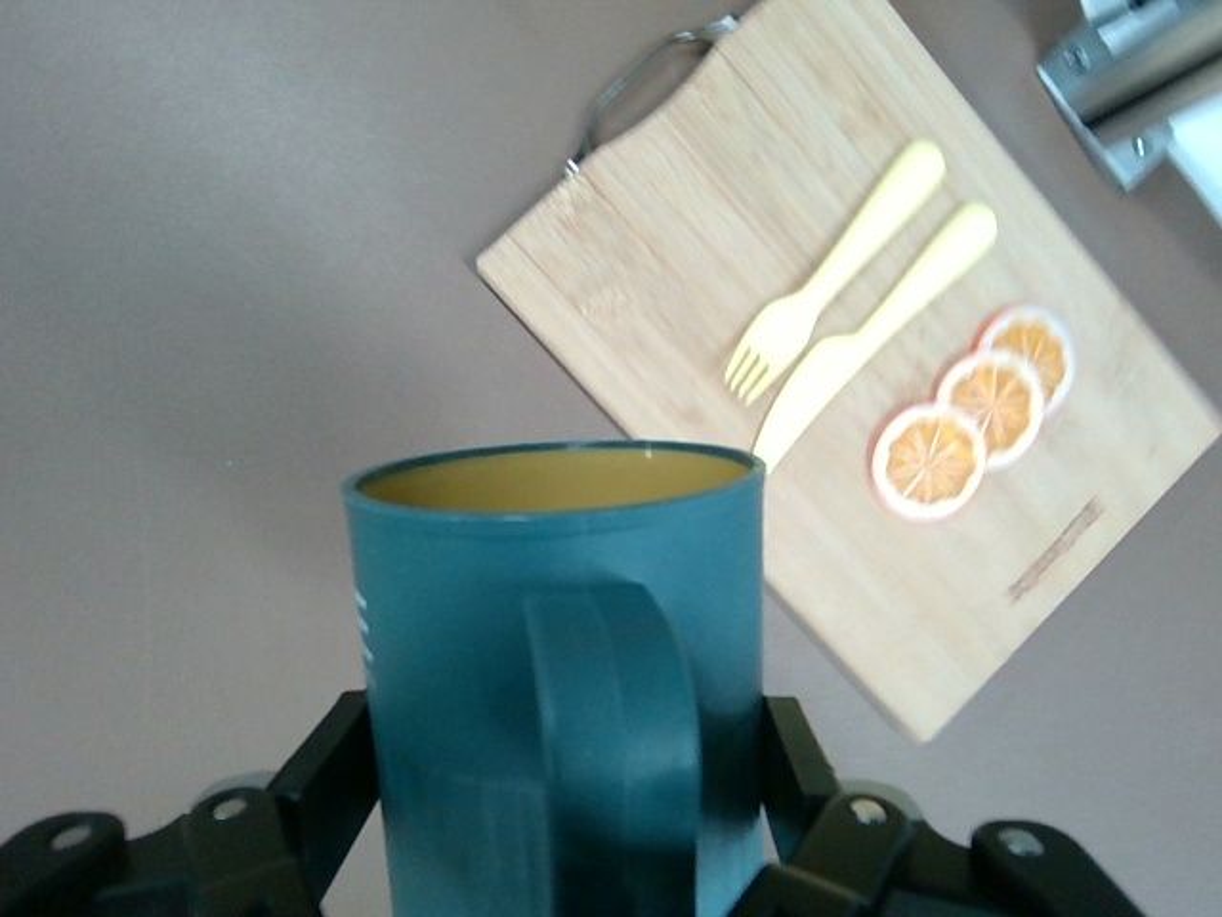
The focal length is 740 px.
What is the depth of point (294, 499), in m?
0.339
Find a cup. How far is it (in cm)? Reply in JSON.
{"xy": [562, 593], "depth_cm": 10.9}
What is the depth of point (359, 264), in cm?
34.1
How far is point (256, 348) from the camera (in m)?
0.335
